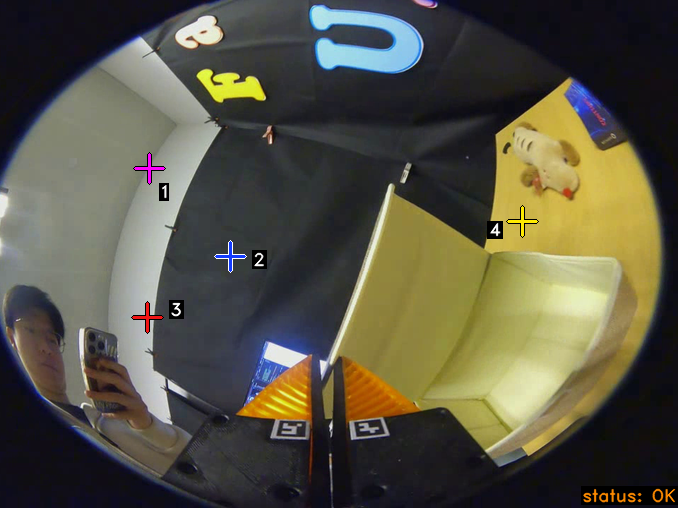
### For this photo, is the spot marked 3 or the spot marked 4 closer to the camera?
The spot marked 4

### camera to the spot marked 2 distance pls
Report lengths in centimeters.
About 104 centimeters

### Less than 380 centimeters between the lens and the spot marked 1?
Yep

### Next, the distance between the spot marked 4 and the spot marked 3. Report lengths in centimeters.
About 238 centimeters

